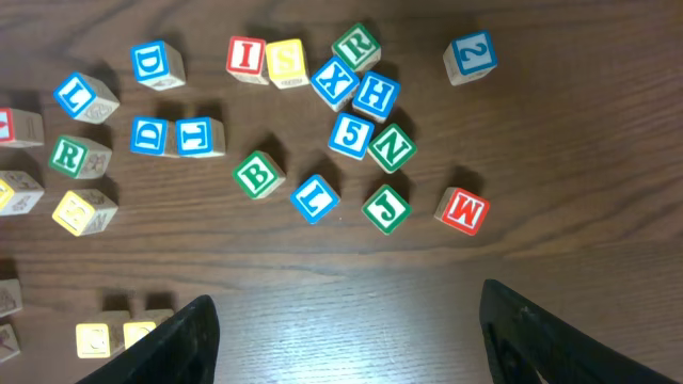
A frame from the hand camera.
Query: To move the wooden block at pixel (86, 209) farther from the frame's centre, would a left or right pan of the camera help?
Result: right
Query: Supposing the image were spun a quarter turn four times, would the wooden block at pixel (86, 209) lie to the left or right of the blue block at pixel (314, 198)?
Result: left
